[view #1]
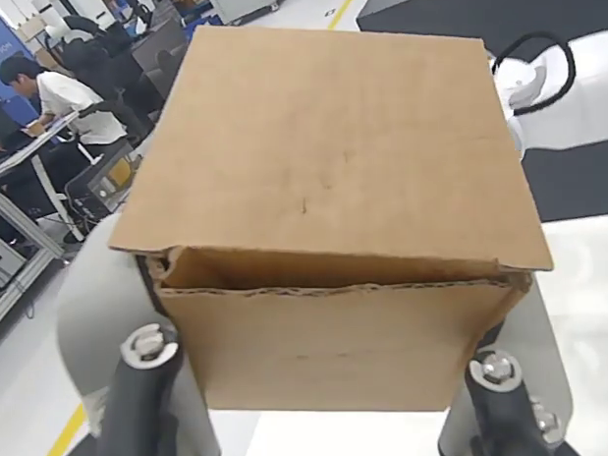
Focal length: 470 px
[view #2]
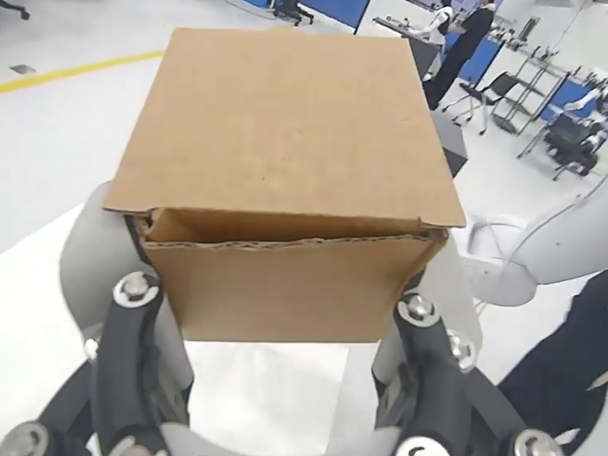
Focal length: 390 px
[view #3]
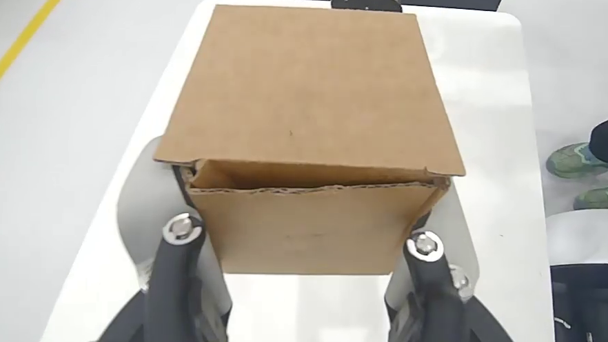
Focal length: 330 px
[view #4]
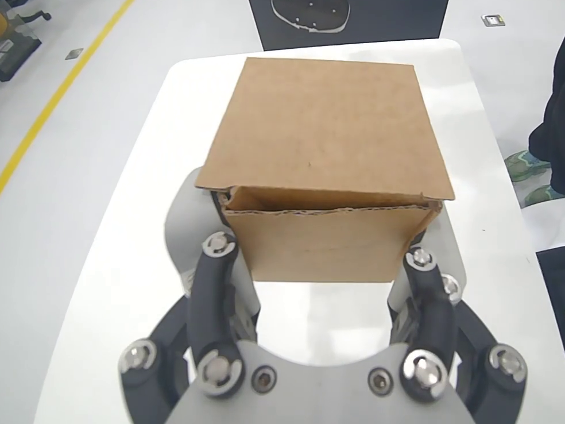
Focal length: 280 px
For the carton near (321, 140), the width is 82 millimeters.
